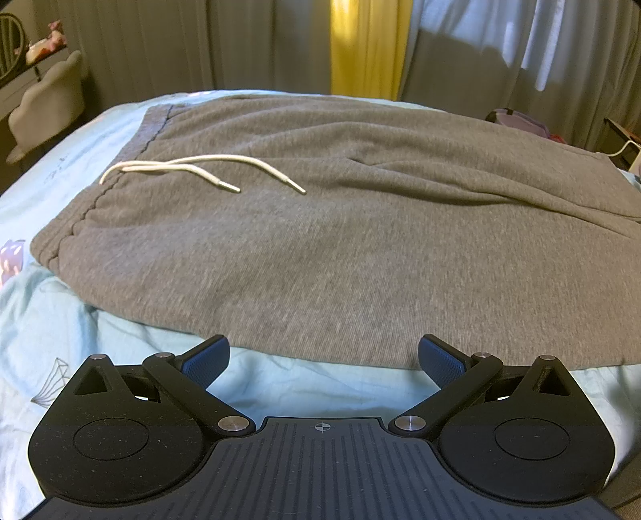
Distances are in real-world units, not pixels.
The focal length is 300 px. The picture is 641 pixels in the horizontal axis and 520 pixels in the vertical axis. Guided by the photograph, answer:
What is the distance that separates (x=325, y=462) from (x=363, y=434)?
1.2 cm

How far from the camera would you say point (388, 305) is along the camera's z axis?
8.19 inches

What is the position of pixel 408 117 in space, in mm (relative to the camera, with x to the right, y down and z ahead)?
(108, -185, 323)

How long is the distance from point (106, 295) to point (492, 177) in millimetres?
392

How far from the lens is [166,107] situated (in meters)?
0.394

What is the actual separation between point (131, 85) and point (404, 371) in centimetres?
156.1

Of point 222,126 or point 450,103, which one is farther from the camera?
point 450,103

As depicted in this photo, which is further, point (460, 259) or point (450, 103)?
point (450, 103)

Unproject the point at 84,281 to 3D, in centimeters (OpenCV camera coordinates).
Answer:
(-20.7, 1.1, 20.4)

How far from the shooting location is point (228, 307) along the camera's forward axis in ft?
0.661

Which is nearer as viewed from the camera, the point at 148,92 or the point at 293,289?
the point at 293,289

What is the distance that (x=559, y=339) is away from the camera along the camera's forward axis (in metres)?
0.188

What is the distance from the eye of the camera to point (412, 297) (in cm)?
21.2

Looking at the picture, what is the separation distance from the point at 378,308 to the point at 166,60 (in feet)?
4.438

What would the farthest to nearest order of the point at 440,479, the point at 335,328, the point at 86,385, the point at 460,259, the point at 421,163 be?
the point at 421,163
the point at 460,259
the point at 335,328
the point at 86,385
the point at 440,479

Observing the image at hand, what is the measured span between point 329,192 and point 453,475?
0.850ft

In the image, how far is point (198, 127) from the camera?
0.357 m

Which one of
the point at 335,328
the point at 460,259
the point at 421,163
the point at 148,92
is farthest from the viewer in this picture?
the point at 148,92

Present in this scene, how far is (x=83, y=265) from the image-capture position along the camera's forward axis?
21.2 cm

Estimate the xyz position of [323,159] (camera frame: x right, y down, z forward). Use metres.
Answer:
(0.003, -0.110, 0.289)

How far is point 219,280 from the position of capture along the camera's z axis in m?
0.213

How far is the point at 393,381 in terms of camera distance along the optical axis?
0.571ft

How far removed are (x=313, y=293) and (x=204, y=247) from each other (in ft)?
0.324
